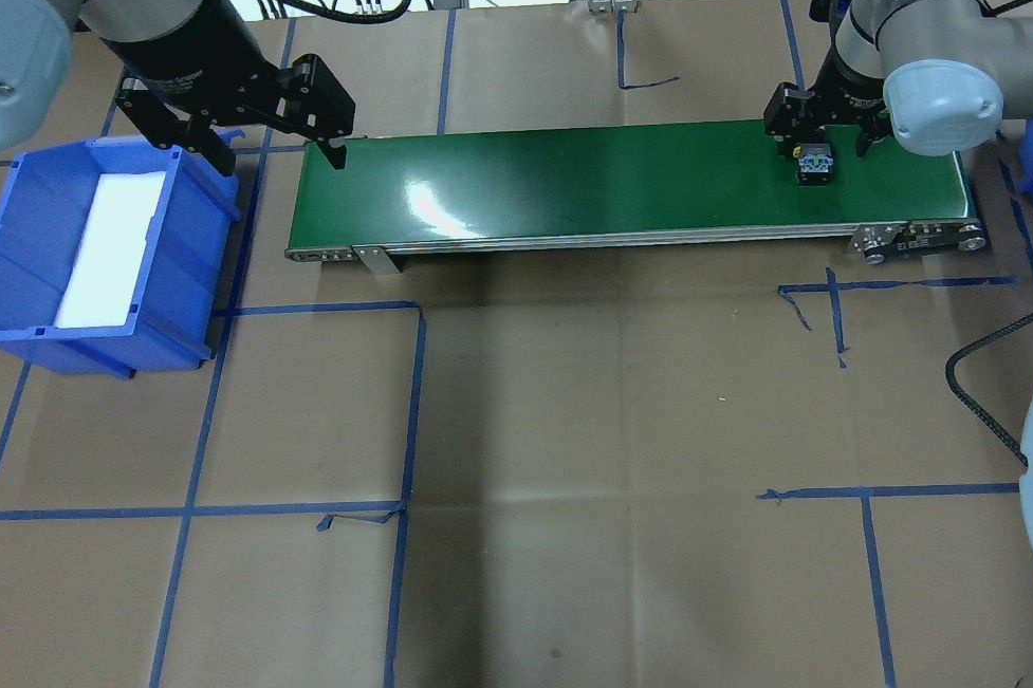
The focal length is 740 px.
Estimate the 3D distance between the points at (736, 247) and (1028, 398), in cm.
61.5
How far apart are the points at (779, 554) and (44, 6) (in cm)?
71.7
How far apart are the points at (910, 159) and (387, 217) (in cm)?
61.7
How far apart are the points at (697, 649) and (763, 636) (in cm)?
6.6
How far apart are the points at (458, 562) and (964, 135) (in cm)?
61.8
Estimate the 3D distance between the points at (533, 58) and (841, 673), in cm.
84.6
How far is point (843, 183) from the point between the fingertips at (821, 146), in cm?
5.1
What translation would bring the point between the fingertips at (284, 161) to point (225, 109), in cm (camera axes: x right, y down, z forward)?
-0.7, -2.1, -7.8
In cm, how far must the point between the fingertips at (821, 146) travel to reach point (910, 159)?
11.2
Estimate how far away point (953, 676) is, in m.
0.703
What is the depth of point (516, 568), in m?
0.764
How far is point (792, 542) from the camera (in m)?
0.761
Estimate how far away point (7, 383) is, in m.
0.886
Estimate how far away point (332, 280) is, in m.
0.915
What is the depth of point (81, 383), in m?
0.876
